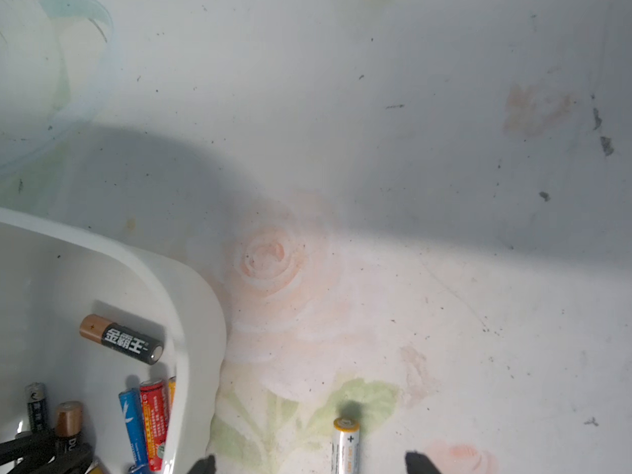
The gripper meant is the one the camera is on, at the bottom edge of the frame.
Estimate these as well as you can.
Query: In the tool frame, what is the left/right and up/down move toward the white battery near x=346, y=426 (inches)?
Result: 0.9 inches to the right; 2.5 inches down
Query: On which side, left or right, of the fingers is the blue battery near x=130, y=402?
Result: left
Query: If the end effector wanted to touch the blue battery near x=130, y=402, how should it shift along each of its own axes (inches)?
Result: 4.1 inches to the left; 2.8 inches down; 3.6 inches forward
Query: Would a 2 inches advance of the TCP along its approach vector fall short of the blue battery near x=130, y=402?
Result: yes
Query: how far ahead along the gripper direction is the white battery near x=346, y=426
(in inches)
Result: 2.7 inches
